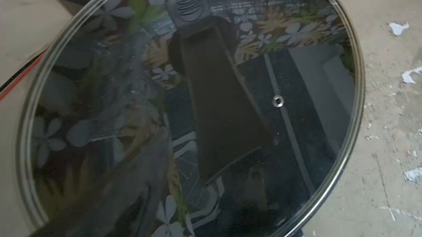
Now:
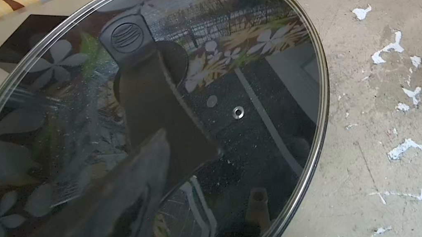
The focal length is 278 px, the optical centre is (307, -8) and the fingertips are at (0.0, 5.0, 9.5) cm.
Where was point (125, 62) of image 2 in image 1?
[184, 29]
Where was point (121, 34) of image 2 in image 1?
[184, 2]
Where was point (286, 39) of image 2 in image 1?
[311, 36]
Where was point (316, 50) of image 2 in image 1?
[356, 57]
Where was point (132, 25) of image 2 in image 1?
out of view
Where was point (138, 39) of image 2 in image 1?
[198, 11]
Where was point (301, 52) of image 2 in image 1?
[322, 51]
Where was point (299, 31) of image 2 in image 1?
[323, 30]
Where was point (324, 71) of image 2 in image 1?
[360, 80]
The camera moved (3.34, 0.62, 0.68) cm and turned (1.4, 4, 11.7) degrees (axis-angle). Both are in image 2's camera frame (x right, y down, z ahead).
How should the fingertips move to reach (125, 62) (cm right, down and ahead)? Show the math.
In image 1: (184, 29)
Lens distortion: small
With the camera's turn undone = (184, 29) rotated by (-1.4, -4, -11.7) degrees = (171, 64)
Parallax in x = 171 − 125 = 46 px
Pixels from centre = 171 − 307 = -136 px
Depth = (focal length × move right − pixels from centre × move ahead) ÷ parallax = (278 × 3.34 − (-136) × 0.68) ÷ 46 = (928.52 − (-92.48)) ÷ 46 = 1021 ÷ 46 = 22.2 cm
Right of the camera ≈ -14.6 cm
Down from the camera ≈ 5.2 cm
Offset = (right, down, depth) − fingertips = (-14.6, 5.2, 22.2) − (0.0, 5.0, 9.5) = (-14.6, 0.2, 12.7) cm
Between the fingers? no
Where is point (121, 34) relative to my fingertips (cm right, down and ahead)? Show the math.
In image 1: (184, 2)
Lens distortion: small
With the camera's turn undone = (184, 2) rotated by (-1.4, -4, -11.7) degrees = (165, 37)
Parallax in x = 165 − 121 = 44 px
Pixels from centre = 165 − 307 = -142 px
Depth = (focal length × move right − pixels from centre × move ahead) ÷ parallax = (278 × 3.34 − (-142) × 0.68) ÷ 44 = (928.52 − (-96.56)) ÷ 44 = 1025.08 ÷ 44 = 23.3 cm
Right of the camera ≈ -15.6 cm
Down from the camera ≈ 3.3 cm
Offset = (right, down, depth) − fingertips = (-15.6, 3.3, 23.3) − (0.0, 5.0, 9.5) = (-15.6, -1.7, 13.8) cm
Between the fingers? no
